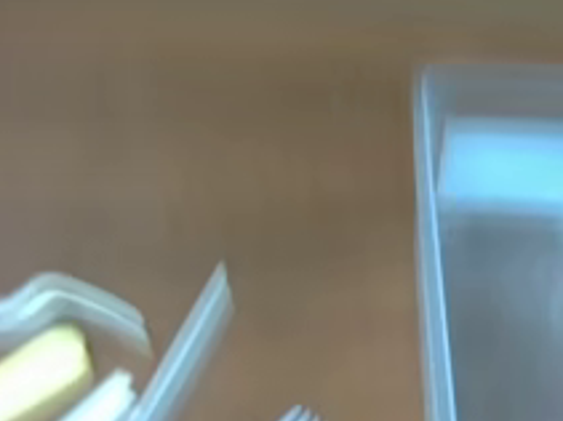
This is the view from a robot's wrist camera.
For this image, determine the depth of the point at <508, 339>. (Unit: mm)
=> 433 millimeters.
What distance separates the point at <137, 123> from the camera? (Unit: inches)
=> 22.3 inches.
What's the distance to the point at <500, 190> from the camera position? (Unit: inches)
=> 18.0 inches.
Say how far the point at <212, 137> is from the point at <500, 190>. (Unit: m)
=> 0.189 meters.
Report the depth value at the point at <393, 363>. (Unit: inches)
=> 16.7 inches.
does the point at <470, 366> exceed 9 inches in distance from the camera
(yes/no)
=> Yes.
